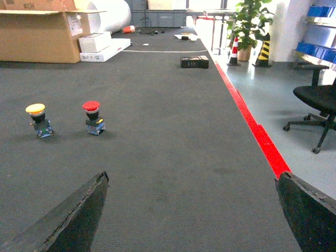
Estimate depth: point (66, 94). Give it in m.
0.775 m.
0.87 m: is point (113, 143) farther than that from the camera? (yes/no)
No.
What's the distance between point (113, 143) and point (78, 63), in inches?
32.7 in.
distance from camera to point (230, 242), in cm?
29.8 cm.
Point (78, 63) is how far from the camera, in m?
1.137 m.
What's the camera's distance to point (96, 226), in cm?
8.9 cm.
